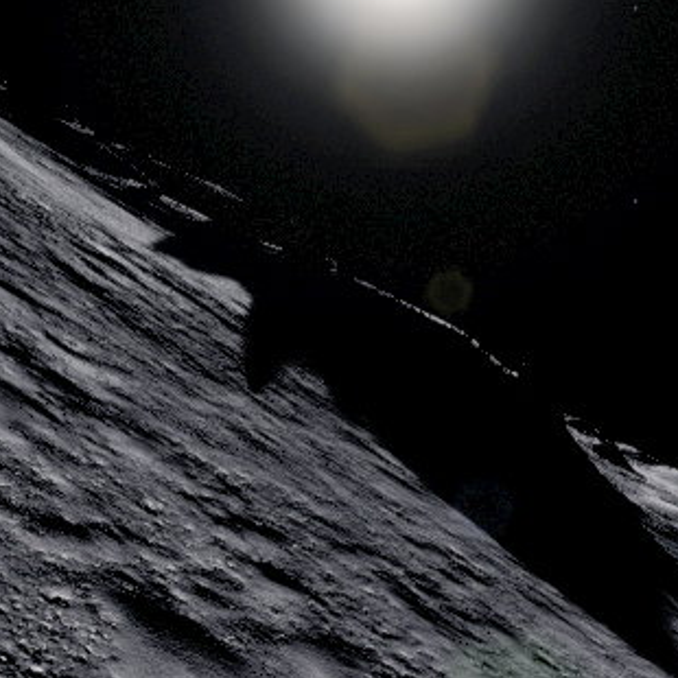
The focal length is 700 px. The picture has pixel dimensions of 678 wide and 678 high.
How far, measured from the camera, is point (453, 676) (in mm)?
7732

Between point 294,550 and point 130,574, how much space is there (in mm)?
2686

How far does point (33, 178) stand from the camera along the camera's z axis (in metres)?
25.1

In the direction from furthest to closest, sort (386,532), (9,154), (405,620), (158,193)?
1. (158,193)
2. (9,154)
3. (386,532)
4. (405,620)

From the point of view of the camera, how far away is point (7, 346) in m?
10.1

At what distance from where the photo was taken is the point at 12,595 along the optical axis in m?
5.46

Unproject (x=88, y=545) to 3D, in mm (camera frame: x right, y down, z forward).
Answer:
(-2143, 1871, 6588)

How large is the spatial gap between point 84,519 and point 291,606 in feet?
7.23

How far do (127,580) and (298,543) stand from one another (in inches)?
119

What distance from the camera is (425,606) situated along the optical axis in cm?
925

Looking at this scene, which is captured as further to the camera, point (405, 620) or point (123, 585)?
point (405, 620)

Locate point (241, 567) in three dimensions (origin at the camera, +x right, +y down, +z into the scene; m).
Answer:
(-0.98, 2.49, 7.65)

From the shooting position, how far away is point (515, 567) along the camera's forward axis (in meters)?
13.6

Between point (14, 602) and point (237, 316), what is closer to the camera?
point (14, 602)

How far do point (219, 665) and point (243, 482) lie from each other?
424cm

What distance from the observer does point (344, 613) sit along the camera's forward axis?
7.85 m

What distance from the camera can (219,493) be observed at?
922cm

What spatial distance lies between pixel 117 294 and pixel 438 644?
10.9m

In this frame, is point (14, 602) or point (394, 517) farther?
point (394, 517)

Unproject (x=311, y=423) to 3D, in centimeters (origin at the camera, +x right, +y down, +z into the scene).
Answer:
(-47, 189, 1536)

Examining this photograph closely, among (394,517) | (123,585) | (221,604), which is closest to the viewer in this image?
(123,585)

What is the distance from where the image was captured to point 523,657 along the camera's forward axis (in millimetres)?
9380

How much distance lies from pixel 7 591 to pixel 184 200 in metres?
46.0
